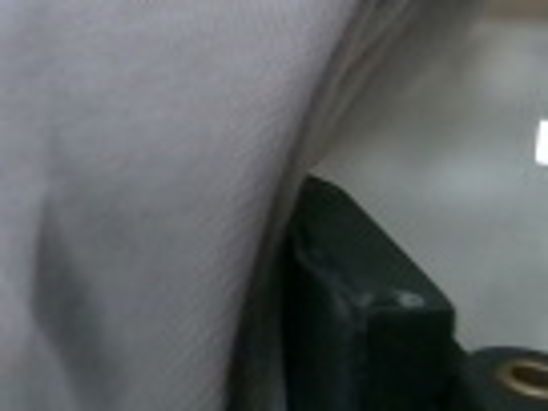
Guess how far the spot at (280, 320) is from the lens. Measure in centimetres.
9.4 cm
Could you figure out which of the spot at (509, 18) and the spot at (292, 155) is farther away?
the spot at (509, 18)
Give me the depth of the spot at (175, 231). Measure in centimetres.
9.3 cm
What's the spatial distance between the spot at (413, 94) and the spot at (509, 18), in centimetres?
1.8 cm
I want to know how far the spot at (388, 344) is from the camera. Measure in centimetres.
7.8 cm
What's the camera depth reading for the spot at (312, 6), in centimetres?
9.3 cm
